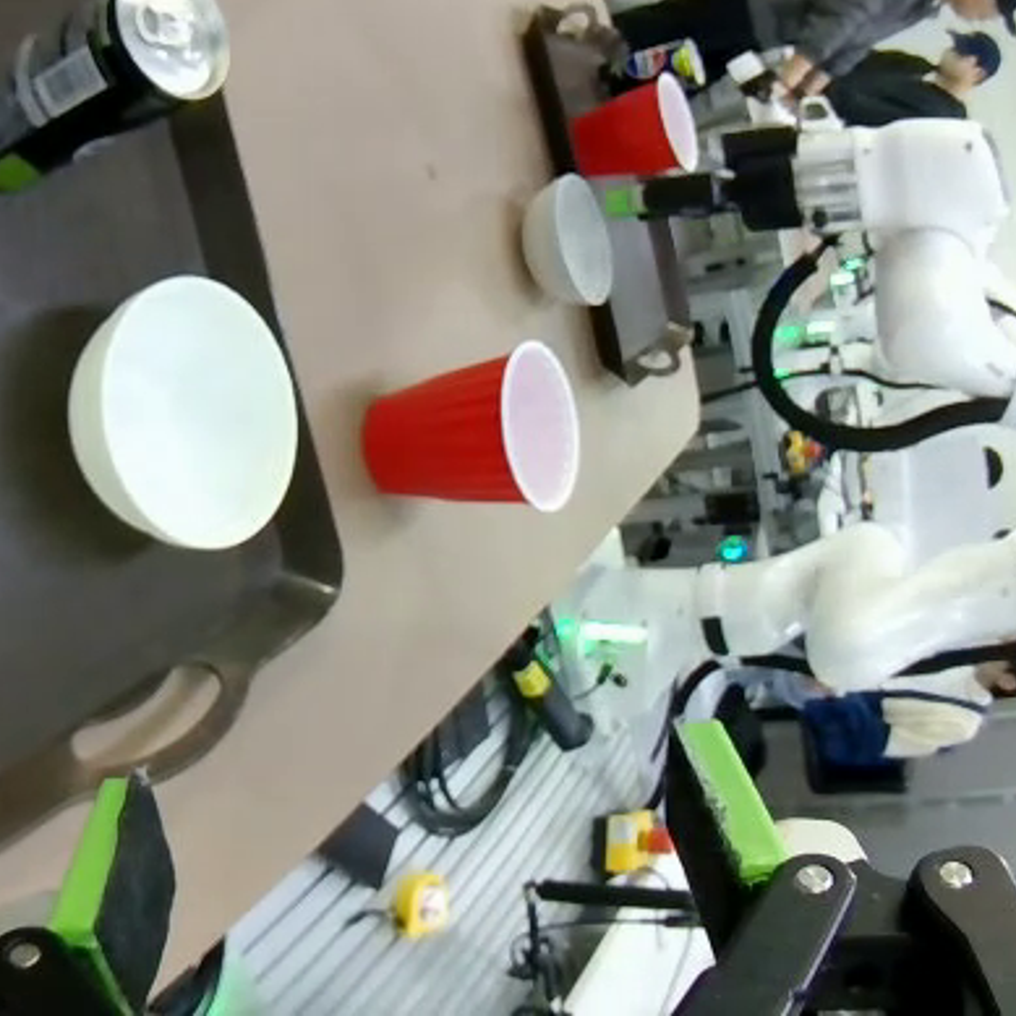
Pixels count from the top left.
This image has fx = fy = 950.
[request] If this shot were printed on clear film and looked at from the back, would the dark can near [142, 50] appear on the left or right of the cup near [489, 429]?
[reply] right
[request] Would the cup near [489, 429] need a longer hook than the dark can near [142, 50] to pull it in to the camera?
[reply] yes
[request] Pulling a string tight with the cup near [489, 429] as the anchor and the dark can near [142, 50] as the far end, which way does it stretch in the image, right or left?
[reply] left
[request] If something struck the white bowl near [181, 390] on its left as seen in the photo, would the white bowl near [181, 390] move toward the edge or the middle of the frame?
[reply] the middle
